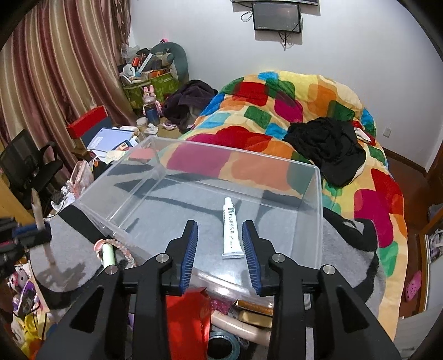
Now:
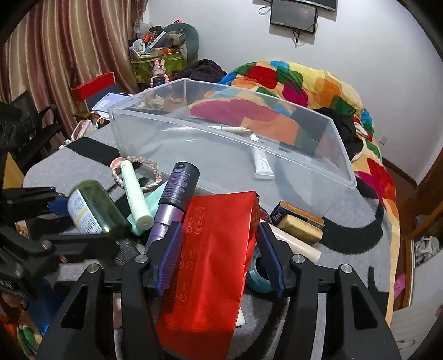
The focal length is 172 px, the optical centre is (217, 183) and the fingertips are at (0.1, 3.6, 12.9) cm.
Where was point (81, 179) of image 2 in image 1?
[73, 256]
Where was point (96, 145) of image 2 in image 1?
[82, 218]
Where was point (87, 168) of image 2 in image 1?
[77, 243]
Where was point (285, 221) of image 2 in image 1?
[242, 315]
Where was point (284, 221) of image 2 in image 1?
[241, 315]
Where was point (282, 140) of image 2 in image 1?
[269, 184]
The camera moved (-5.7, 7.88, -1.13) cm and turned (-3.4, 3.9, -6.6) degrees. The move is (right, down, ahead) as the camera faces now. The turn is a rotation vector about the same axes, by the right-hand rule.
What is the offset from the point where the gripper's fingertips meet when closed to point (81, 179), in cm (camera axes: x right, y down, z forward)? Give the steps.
Same point in image 1: (73, 256)
Lens distortion: too large to triangulate
Estimated depth ~ 17.4 cm
Right of the camera ~ -18.1 cm
Down from the camera ~ -0.5 cm
Offset = (right, down, depth) - fingertips = (-18.1, -0.5, 17.4) - (0.1, 3.6, 12.9) = (-18.2, -4.1, 4.5) cm
Between the fingers? no
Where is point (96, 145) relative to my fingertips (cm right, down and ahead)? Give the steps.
Same point in image 1: (82, 218)
Lens distortion: too large to triangulate
Estimated depth ~ 22.3 cm
Right of the camera ~ -19.7 cm
Down from the camera ~ -6.2 cm
Offset = (right, down, depth) - fingertips = (-19.7, -6.2, 22.3) - (0.1, 3.6, 12.9) = (-19.8, -9.8, 9.4) cm
Between the fingers? no
